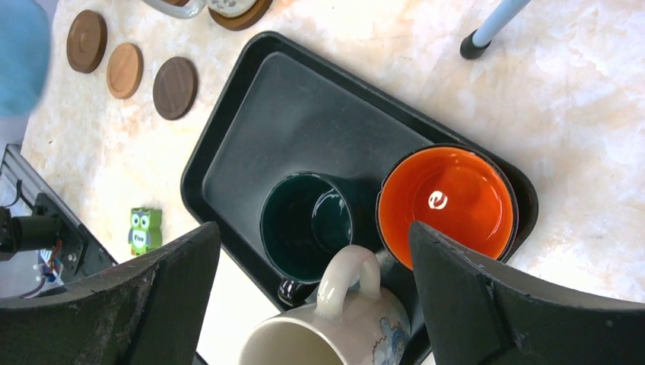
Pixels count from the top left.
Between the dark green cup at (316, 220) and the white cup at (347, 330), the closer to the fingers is the white cup.
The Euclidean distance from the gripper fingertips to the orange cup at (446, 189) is eighteen centimetres.
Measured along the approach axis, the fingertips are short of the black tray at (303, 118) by twenty-one centimetres.
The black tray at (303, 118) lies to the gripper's left.
